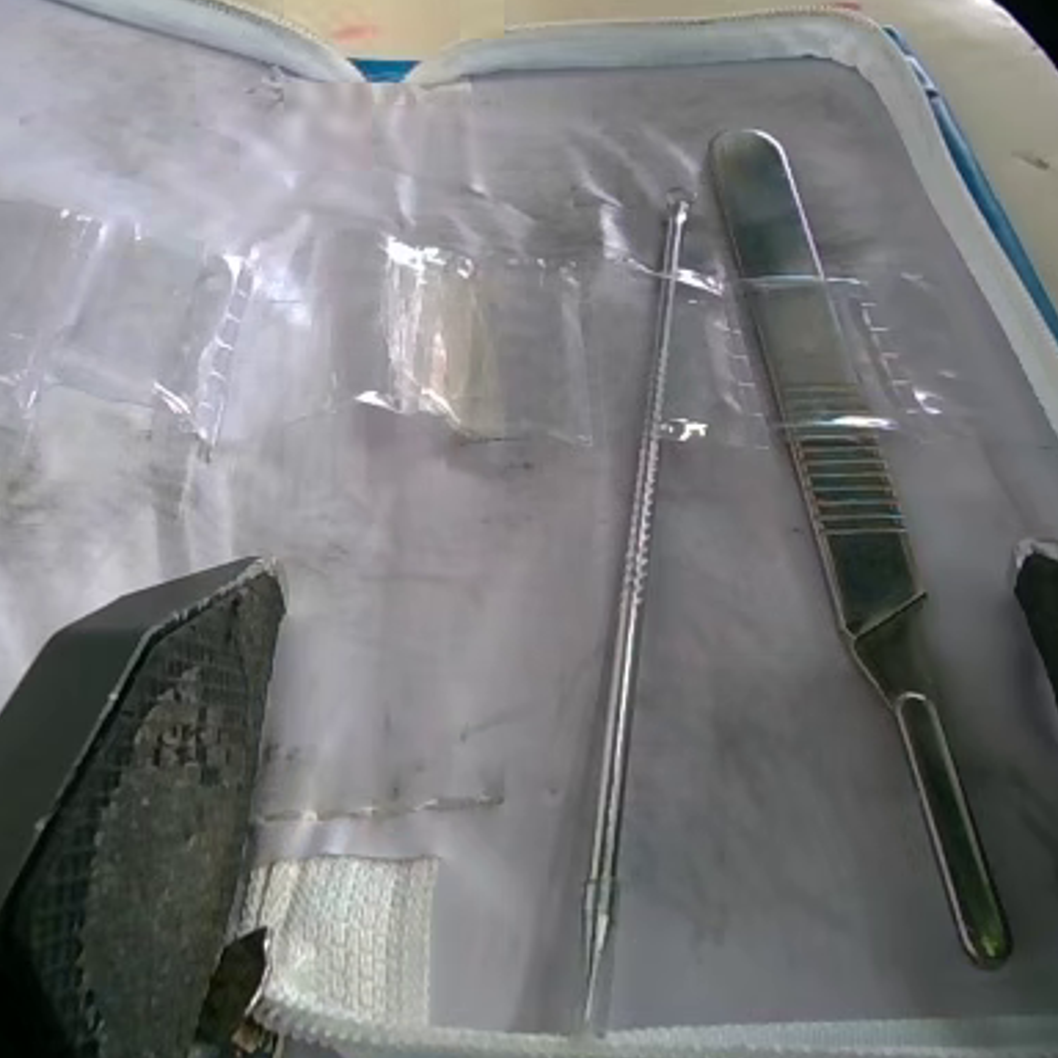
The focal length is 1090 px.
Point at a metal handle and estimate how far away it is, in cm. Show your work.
Position in the image: (949, 822)
Opposite edges: (906, 693), (995, 965)
Size in pixels = √((995 - 906)² + (965 - 693)²) = 286 px
True size ≈ 2.2 cm
Depth = focal length × true size / size in pixels = 1090 × 2.2 / 286 = 8.4 cm
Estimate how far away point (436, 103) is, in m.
0.164
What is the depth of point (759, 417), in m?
0.116
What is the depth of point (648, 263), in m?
0.135
